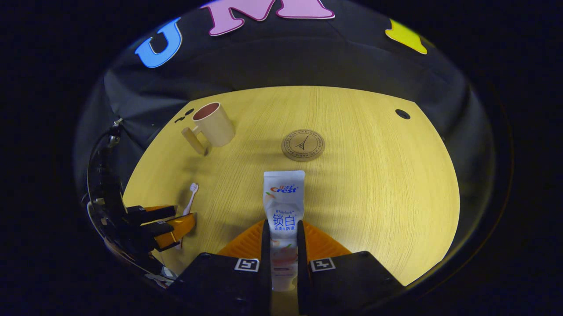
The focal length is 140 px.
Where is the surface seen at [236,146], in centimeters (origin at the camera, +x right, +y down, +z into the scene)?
(-10.9, -4.2, 32.7)

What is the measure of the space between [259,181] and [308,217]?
0.384ft

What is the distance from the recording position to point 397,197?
189 mm

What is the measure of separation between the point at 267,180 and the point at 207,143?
0.295m

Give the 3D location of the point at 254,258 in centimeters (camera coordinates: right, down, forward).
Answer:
(-1.8, 7.3, 7.2)

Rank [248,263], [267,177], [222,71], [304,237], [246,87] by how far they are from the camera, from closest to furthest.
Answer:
[248,263]
[304,237]
[267,177]
[222,71]
[246,87]

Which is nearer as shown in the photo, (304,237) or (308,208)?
(304,237)

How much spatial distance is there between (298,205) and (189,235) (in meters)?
0.252

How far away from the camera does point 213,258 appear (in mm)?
60

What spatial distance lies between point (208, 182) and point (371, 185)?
32.8cm

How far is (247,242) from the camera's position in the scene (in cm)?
9.5

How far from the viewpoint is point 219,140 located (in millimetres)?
319

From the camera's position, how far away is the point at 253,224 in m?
0.214

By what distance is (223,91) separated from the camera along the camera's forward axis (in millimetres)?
529

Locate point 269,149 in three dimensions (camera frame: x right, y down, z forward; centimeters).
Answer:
(-2.7, -3.1, 30.9)

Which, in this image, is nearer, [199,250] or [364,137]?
[199,250]

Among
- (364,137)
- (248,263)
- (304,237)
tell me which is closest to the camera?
(248,263)

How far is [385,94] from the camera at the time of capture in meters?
0.371

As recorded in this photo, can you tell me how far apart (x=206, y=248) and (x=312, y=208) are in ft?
0.712

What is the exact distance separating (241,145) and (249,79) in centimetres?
34.3

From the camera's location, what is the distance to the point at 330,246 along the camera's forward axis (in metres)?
0.086

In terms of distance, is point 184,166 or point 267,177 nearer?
point 267,177

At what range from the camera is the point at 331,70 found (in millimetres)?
355
